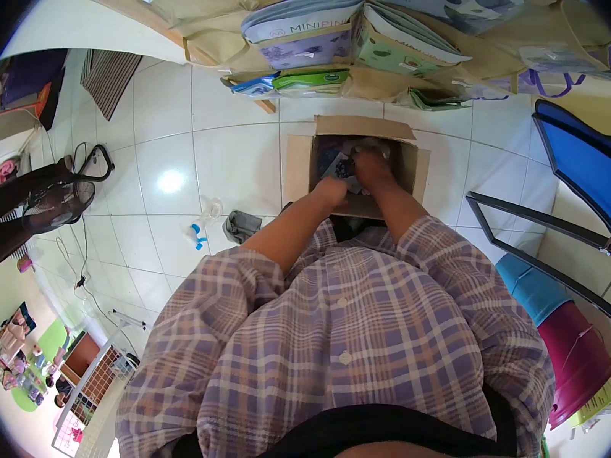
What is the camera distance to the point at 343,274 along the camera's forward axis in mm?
305

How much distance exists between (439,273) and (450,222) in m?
0.562

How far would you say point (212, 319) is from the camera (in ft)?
0.750

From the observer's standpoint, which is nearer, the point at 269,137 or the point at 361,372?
the point at 361,372

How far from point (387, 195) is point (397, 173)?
0.180 m

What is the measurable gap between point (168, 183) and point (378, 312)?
0.845 meters

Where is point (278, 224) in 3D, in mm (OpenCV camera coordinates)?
(-44, -7, 381)

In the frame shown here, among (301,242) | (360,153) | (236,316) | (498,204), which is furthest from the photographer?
(498,204)

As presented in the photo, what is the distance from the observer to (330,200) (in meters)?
0.448

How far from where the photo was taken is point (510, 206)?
64.9 centimetres

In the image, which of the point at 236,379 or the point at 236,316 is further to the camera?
the point at 236,316

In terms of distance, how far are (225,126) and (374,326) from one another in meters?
0.695

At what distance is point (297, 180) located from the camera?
51.9cm

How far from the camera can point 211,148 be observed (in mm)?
699

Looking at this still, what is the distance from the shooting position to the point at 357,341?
197mm

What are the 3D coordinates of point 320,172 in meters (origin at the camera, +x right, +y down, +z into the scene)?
(0.040, -0.156, 0.636)

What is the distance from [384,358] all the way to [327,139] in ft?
1.848

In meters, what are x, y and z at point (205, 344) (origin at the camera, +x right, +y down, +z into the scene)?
(-0.095, 0.108, 0.188)

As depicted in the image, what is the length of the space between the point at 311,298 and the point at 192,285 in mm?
157

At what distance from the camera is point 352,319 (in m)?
0.227

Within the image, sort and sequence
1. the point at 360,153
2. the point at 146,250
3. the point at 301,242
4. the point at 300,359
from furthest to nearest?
the point at 146,250
the point at 360,153
the point at 301,242
the point at 300,359

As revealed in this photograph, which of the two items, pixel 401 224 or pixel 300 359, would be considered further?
pixel 401 224

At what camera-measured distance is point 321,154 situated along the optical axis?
634 mm
